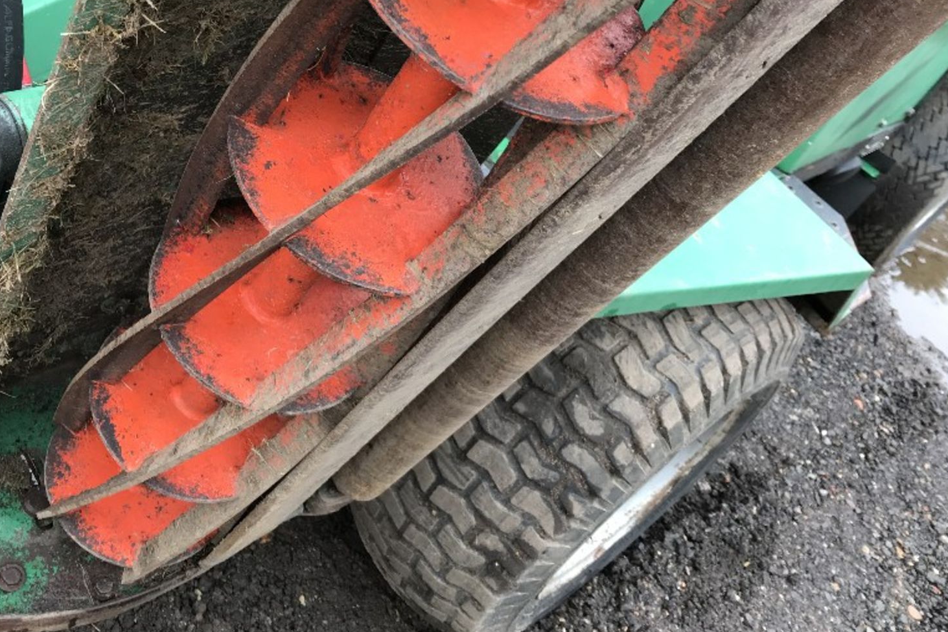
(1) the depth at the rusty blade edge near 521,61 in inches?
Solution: About 28.6 inches
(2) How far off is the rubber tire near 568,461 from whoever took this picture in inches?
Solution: About 46.0 inches
